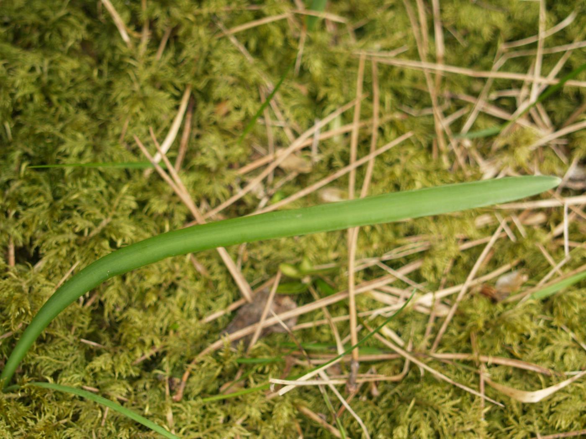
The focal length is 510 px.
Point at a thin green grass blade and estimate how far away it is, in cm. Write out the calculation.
Location: (310, 370)
Edge pixels: (203, 401), (414, 294)
Span in the image = √((414 - 203)² + (401 - 294)²) = 237 px
Actual span ≈ 6.0 cm
Depth = focal length × actual span / span in the image = 510 × 6.0 / 237 = 12.9 cm
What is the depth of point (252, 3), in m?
0.17
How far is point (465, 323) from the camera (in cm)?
15.4
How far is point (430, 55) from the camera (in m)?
0.17
